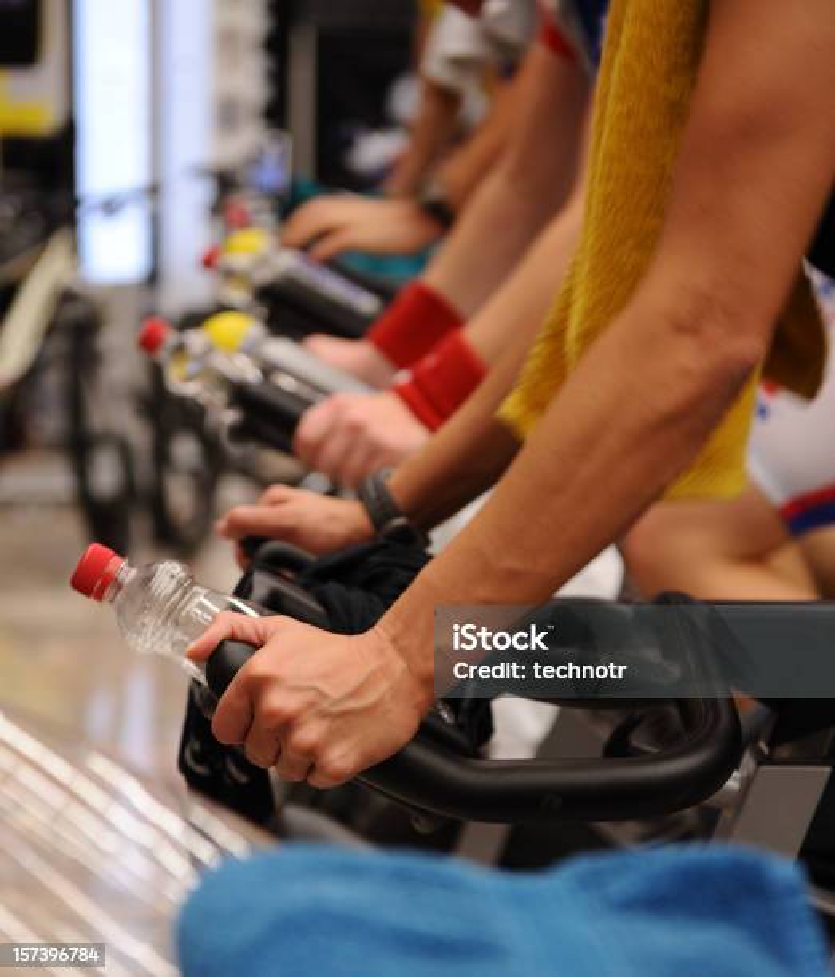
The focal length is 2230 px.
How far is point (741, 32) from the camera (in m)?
1.363
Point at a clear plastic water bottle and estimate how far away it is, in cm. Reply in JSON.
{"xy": [154, 602], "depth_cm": 151.6}
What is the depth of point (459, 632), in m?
1.416
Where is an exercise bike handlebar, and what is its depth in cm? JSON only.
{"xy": [551, 781], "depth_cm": 139.2}
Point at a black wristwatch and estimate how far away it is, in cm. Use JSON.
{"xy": [387, 510], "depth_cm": 173.4}
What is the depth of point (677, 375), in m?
1.385
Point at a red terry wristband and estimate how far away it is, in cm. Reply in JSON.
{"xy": [441, 380], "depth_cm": 195.0}
